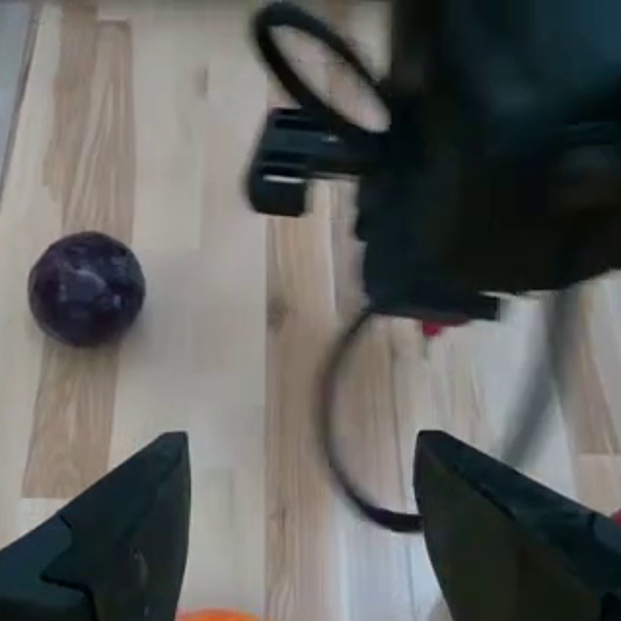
Input: Can you estimate how wide the dark purple round cabbage actually is?
Output: 62 mm.
